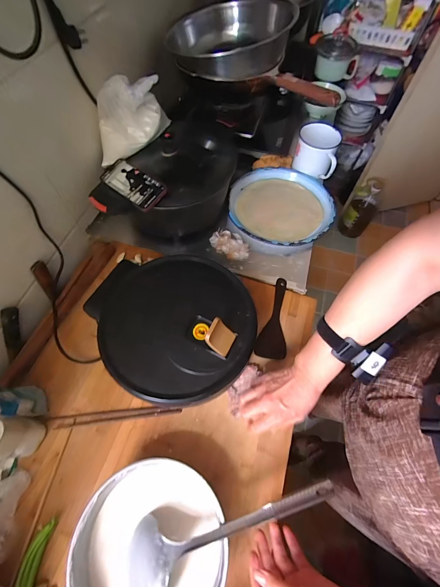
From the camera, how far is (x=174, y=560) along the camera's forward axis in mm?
376

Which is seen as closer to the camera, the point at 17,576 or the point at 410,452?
the point at 410,452

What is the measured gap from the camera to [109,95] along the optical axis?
1.898 ft

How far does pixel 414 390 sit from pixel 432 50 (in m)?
1.289

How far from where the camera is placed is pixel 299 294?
67.1 centimetres

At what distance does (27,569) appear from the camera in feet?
1.419

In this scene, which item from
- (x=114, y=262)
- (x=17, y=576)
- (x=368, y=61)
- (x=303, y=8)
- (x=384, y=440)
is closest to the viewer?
(x=384, y=440)

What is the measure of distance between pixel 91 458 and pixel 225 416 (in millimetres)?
265

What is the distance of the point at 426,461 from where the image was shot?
0.288 m

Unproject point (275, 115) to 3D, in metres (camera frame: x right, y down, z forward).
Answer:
(0.218, -0.703, 1.071)

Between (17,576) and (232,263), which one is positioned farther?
(232,263)

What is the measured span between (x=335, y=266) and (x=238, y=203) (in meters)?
0.974

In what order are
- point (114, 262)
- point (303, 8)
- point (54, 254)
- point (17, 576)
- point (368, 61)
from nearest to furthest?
point (17, 576), point (54, 254), point (114, 262), point (303, 8), point (368, 61)

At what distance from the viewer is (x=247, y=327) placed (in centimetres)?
50.1

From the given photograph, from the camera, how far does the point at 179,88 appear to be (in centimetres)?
99.2

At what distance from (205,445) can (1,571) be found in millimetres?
364

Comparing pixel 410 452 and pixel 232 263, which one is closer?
pixel 410 452

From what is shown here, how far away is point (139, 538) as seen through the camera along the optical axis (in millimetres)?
399

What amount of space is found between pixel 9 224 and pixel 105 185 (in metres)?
0.212

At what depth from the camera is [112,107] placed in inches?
23.35

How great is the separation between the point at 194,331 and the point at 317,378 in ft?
0.727

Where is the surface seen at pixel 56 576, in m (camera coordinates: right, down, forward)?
(-0.265, 0.457, 0.438)

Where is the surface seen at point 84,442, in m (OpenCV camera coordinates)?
(-0.261, 0.287, 0.523)
